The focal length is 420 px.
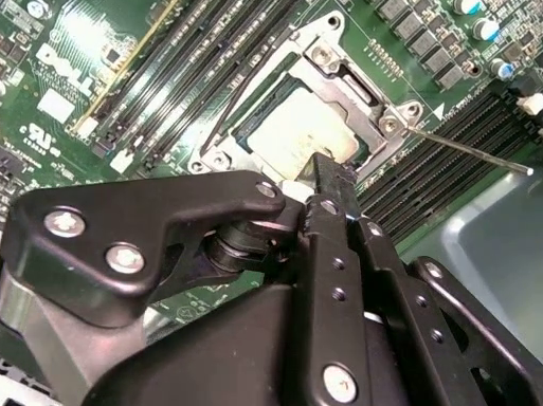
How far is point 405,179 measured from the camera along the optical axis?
0.701ft

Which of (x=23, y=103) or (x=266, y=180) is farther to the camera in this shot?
(x=23, y=103)

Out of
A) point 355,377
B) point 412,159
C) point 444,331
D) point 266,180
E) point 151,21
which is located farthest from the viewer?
point 412,159

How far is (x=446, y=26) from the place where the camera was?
0.18 meters

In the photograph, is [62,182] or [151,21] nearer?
[151,21]

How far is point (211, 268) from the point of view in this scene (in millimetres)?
109

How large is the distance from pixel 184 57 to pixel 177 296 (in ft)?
0.47

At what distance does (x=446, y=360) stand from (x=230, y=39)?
153mm

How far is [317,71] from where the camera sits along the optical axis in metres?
0.18

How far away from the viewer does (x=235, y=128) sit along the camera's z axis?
0.20 metres

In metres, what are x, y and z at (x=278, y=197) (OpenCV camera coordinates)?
(0.002, -0.002, 0.114)

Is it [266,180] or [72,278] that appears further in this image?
[266,180]

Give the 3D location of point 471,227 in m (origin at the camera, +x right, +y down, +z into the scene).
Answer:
(0.106, 0.013, 0.216)

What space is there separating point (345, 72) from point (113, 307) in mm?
154

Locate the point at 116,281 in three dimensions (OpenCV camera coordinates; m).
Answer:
(-0.024, 0.012, 0.066)

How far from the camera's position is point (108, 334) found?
6.9cm

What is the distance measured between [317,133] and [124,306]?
5.67 inches

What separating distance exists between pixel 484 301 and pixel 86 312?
0.557ft

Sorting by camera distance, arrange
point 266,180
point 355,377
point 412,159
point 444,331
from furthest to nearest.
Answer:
1. point 412,159
2. point 266,180
3. point 444,331
4. point 355,377

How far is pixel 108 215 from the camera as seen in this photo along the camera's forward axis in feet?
0.26

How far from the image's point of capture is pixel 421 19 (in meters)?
0.17

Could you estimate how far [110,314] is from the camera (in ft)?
0.22

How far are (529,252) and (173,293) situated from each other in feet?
0.52
